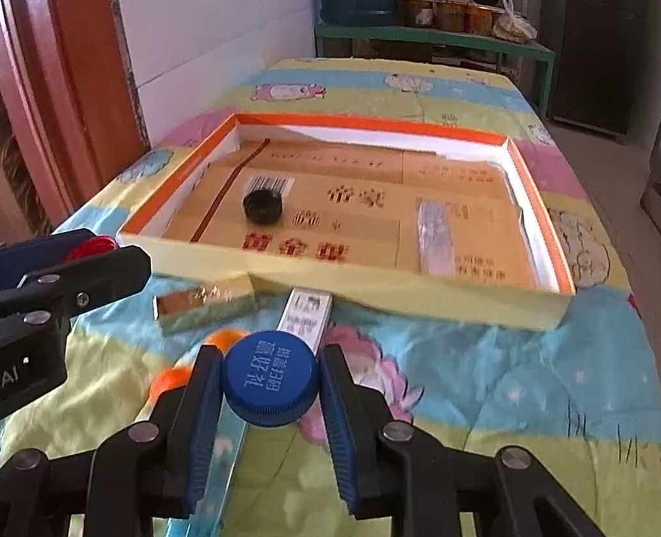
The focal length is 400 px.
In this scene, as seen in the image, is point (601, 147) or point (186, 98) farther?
point (601, 147)

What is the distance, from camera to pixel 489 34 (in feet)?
3.599

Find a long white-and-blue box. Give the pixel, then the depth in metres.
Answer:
(307, 312), 0.224 metres

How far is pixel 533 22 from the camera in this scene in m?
1.818

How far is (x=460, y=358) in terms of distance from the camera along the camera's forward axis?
212 mm

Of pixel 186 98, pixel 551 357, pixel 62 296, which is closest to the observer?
pixel 62 296

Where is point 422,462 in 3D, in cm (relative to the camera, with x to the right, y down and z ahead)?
(1.9, 3.7, 6.8)

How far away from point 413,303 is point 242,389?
0.478ft

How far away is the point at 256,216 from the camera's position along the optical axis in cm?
29.2

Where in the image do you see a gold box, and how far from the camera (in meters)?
(206, 303), 0.222 meters

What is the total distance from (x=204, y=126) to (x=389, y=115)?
24.0cm

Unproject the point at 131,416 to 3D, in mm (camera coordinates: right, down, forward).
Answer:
(-103, 81, 181)

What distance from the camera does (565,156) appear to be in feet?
5.330

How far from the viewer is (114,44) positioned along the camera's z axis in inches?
13.03

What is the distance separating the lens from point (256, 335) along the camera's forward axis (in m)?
0.119

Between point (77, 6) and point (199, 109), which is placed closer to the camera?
point (77, 6)

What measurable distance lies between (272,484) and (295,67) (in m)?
0.742

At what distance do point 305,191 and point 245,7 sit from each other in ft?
1.766

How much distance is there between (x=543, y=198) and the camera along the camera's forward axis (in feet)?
1.118
